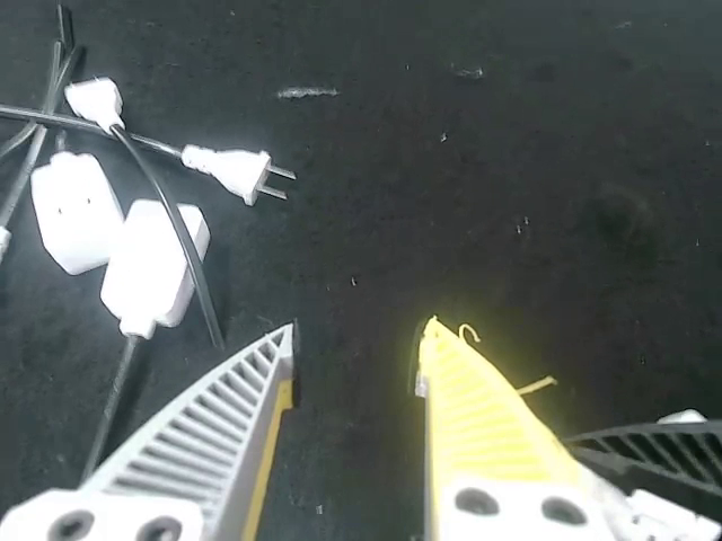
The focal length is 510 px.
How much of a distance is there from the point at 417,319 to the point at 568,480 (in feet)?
0.474

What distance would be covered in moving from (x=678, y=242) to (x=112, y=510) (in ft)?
0.849

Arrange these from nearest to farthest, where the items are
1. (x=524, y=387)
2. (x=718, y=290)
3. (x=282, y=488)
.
(x=282, y=488), (x=524, y=387), (x=718, y=290)

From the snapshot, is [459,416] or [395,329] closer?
[459,416]

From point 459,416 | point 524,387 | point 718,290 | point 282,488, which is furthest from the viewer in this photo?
point 718,290

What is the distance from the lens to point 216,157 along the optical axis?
23.8cm

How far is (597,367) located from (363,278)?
103 millimetres

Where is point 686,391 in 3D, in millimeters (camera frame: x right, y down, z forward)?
(138, 52, 209)

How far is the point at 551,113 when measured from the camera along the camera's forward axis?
0.279 metres

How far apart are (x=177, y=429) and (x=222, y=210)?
16.3cm

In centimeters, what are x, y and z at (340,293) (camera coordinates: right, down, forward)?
(-0.3, 1.3, 22.2)

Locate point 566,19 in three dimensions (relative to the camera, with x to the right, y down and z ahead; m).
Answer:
(0.135, -0.150, 0.317)

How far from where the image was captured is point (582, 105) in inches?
11.12

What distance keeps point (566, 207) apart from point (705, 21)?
19.0 centimetres

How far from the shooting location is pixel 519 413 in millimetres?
88

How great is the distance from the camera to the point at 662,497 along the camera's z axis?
103 millimetres

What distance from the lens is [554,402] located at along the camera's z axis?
20.5 centimetres

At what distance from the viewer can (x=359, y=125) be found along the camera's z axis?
268 millimetres

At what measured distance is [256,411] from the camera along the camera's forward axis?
0.094 metres

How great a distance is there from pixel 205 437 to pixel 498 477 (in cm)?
4.8

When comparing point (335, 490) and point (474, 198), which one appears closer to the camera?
point (335, 490)

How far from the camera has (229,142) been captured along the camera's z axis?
258 mm

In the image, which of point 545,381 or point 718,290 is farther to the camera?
point 718,290
